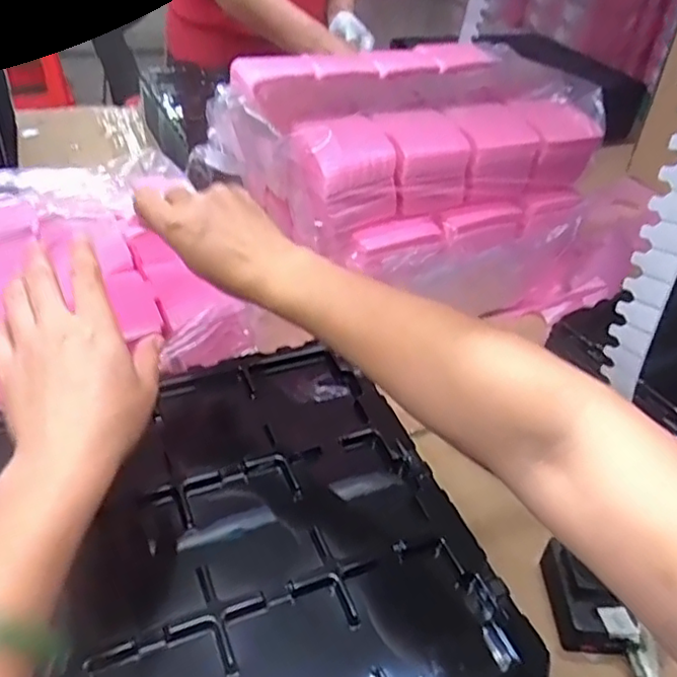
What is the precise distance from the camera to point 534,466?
0.345m

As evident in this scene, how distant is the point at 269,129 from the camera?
61.0 centimetres

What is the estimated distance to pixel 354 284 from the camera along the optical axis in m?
0.431

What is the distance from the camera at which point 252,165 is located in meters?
0.685

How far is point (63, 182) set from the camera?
0.720 m

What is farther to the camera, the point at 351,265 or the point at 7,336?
the point at 351,265

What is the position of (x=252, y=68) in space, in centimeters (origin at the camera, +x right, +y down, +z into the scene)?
(-9.7, -30.6, 73.5)

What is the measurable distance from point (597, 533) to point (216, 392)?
44.7 cm

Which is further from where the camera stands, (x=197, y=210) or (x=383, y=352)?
(x=197, y=210)

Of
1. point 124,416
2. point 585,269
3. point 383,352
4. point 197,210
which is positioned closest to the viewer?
point 124,416

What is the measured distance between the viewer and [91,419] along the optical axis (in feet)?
1.131

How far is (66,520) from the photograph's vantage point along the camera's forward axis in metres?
0.313

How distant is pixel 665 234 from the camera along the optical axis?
0.415m

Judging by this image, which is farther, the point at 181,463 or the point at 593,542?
the point at 181,463

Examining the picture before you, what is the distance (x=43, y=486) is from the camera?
0.318 metres

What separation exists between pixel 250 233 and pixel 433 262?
0.785ft

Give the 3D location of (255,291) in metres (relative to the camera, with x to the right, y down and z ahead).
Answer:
(-0.059, -0.034, 0.466)

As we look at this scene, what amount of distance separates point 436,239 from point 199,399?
293 millimetres

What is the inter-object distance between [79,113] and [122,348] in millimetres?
823

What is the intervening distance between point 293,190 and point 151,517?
1.089 feet

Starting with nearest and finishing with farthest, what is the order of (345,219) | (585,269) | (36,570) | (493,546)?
(36,570) < (493,546) < (345,219) < (585,269)

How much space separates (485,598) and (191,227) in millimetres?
326

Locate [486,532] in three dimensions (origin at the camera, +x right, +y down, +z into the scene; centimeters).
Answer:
(12.6, 16.5, 55.1)
